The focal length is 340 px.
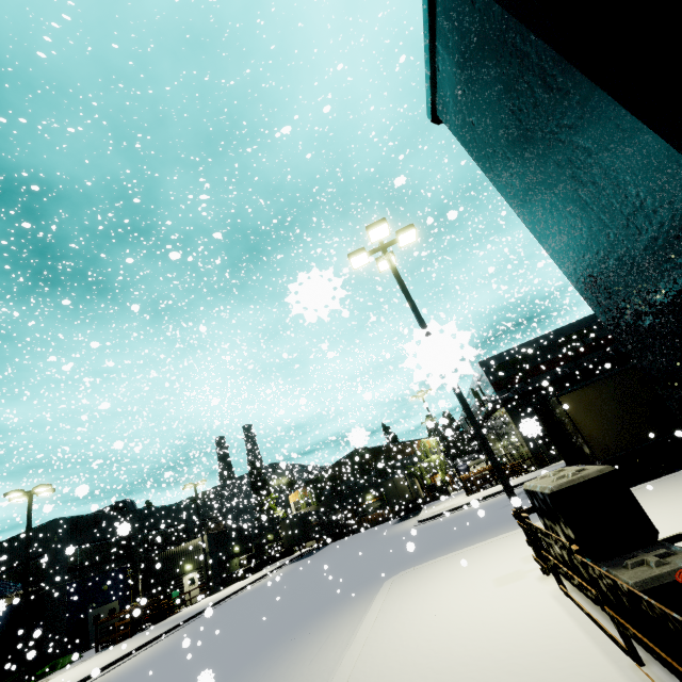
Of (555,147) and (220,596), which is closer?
(555,147)

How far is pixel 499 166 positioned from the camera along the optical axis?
82.3 inches

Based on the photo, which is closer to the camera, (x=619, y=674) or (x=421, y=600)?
(x=619, y=674)

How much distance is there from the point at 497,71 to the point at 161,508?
1906 inches

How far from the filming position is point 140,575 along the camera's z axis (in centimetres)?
3191

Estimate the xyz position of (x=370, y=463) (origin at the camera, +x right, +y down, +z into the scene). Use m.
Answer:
(4.40, 18.32, 51.19)

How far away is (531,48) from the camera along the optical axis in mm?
1456

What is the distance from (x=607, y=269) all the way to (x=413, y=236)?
10.7 meters

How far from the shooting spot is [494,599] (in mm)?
6930

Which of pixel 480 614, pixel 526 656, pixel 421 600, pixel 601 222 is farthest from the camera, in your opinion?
pixel 421 600

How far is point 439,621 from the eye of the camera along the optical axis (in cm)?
689

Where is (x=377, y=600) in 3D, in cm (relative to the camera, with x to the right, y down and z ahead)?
(106, 745, 980)

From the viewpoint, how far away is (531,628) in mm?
5340

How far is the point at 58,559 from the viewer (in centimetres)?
2761

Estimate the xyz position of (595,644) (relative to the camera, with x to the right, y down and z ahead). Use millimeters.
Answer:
(3278, 3910, 4398)

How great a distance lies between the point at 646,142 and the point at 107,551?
142ft

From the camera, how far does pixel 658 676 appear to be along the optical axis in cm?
353

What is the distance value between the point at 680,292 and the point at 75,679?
84.8 ft

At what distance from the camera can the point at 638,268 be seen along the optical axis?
141cm

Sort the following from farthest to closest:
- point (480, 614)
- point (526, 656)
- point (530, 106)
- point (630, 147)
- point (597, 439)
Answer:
point (597, 439) → point (480, 614) → point (526, 656) → point (530, 106) → point (630, 147)

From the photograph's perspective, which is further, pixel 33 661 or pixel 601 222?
pixel 33 661

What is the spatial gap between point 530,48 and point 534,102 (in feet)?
0.68

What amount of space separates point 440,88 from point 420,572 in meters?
12.9
